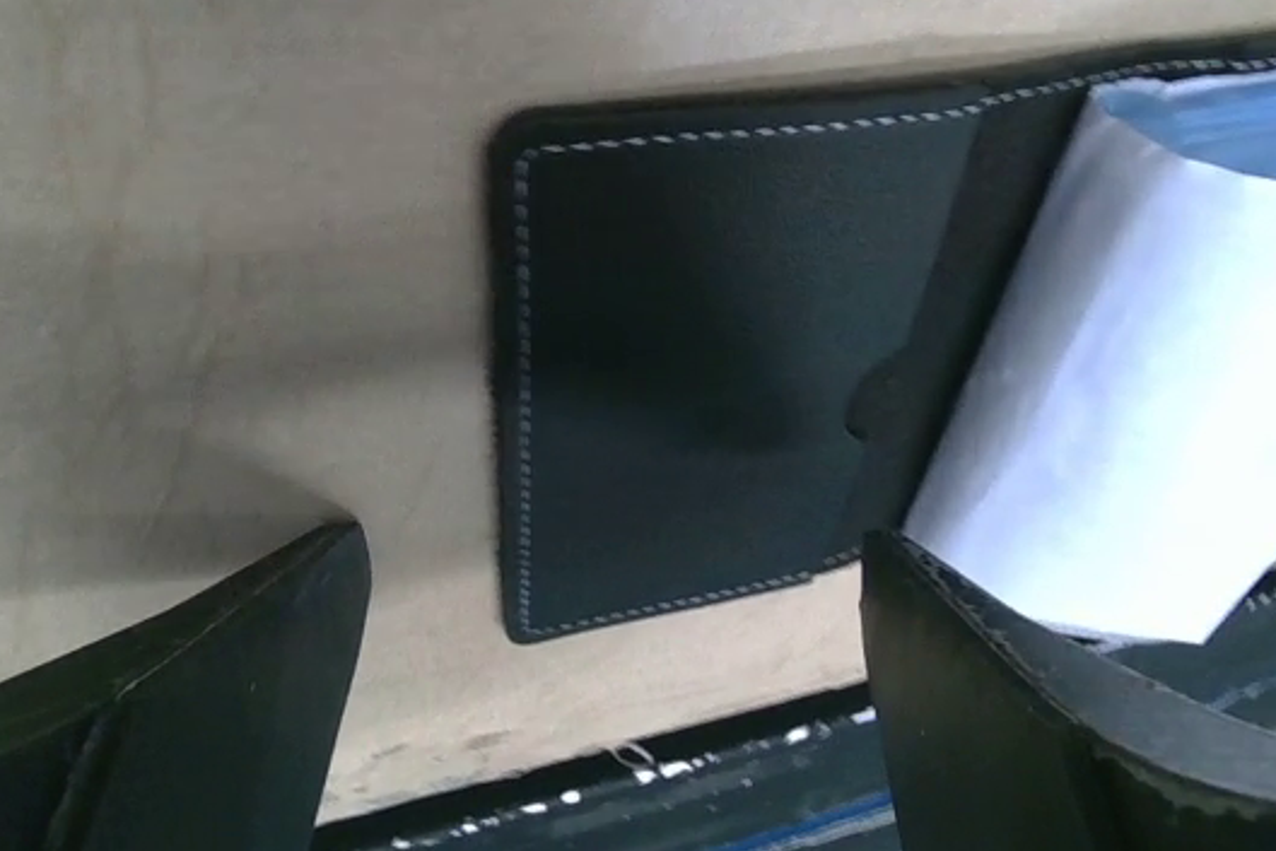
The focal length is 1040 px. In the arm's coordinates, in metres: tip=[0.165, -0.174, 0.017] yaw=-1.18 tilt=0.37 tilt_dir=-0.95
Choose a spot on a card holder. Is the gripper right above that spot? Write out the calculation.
Card holder: at (756, 247)
Spot straight below the gripper: (584, 496)
Gap right in the image ≈ 0.024 m
Gap up in the image ≈ 0.041 m
Image right, in the arm's axes = (cos(yaw), sin(yaw)) = (cos(-1.18), sin(-1.18)) = (0.381, -0.925)
Image up, in the arm's axes = (-sin(yaw), cos(yaw)) = (0.925, 0.381)
Move = gap right × image right + gap up × image up = 0.024 × (0.381, -0.925) + 0.041 × (0.925, 0.381) = (0.047, -0.007) m
New position = tip + move = (0.165, -0.174) + (0.047, -0.007) = (0.212, -0.181) m
Length of the move = √(0.047² + (-0.007)²) = 0.048 m
Lined up (within 0.02 m)? 0.048 ≥ 0.02, so no
